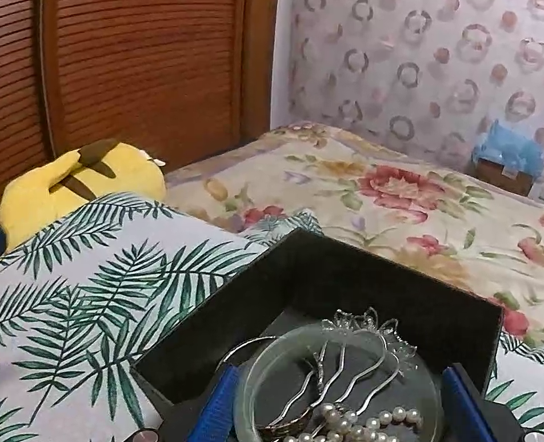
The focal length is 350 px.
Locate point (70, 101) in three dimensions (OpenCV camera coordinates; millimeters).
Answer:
(-525, -320, 761)

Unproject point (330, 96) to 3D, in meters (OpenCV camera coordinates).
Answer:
(0.332, -0.783, 2.085)

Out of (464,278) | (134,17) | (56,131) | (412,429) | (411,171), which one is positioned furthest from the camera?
(411,171)

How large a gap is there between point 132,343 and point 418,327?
180 millimetres

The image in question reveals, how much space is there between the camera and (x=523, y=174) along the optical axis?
4.587ft

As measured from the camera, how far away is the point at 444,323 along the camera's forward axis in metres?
0.164

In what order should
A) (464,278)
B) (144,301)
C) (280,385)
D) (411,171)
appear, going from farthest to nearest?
(411,171)
(464,278)
(144,301)
(280,385)

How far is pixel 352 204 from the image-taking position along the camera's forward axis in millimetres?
948

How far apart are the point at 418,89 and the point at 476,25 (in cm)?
50.9

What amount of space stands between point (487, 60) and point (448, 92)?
11.78 inches

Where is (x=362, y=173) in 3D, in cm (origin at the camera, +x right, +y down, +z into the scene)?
(28.9, -16.1, 112.6)

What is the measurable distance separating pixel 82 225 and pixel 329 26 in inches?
78.78

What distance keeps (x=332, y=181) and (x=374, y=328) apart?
2.983 ft

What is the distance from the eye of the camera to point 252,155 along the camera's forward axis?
112.7cm

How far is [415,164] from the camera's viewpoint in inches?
47.10

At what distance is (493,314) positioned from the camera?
14.4 cm

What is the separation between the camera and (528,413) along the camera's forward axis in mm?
138

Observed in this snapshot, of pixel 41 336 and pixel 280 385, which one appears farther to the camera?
pixel 41 336

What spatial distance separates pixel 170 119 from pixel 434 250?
0.869 metres

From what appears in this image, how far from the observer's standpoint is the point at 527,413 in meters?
0.139

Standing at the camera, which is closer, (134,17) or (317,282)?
(317,282)

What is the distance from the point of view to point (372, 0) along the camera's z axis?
166.8 centimetres

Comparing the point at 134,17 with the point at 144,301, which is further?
the point at 134,17
